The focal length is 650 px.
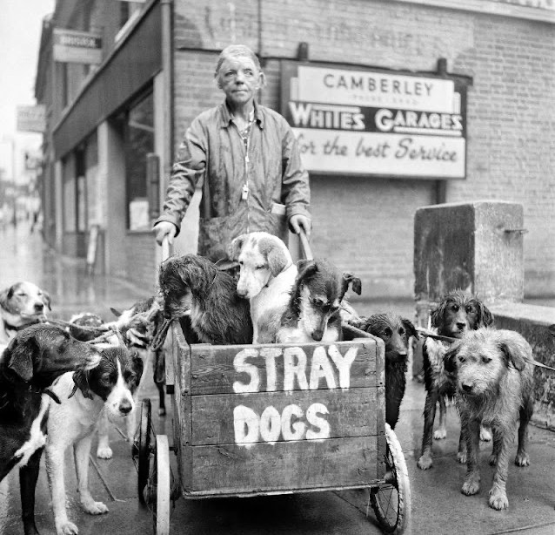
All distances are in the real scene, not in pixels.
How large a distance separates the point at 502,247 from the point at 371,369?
135 inches

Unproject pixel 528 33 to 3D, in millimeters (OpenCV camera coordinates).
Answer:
(4427, -4120, 11500)

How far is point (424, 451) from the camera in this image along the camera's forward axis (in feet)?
14.5

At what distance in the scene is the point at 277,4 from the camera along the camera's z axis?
986 cm

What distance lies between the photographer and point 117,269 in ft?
50.9

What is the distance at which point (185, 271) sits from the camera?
3.47 meters

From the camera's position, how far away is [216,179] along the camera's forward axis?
15.5 ft

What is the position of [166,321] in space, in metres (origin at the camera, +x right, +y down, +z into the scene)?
(-0.64, 0.31, 3.76)

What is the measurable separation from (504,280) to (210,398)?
156 inches

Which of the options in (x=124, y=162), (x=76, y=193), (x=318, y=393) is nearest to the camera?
(x=318, y=393)

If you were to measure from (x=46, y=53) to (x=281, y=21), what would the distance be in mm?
23063

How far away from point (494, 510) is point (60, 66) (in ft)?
86.6

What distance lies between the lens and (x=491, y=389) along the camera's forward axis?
376 cm

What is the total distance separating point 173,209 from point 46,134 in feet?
99.7

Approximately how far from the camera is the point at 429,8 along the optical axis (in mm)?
10805

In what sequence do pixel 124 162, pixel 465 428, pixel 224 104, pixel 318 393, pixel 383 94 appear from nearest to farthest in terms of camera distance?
pixel 318 393 → pixel 465 428 → pixel 224 104 → pixel 383 94 → pixel 124 162

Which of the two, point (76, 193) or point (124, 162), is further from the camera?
point (76, 193)

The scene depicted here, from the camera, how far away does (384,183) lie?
10.9m

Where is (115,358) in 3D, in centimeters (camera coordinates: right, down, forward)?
(-84, 47, 339)

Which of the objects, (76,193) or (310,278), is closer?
(310,278)

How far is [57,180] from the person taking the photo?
88.1 feet

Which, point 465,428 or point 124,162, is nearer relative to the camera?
point 465,428

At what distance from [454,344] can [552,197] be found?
9175 mm
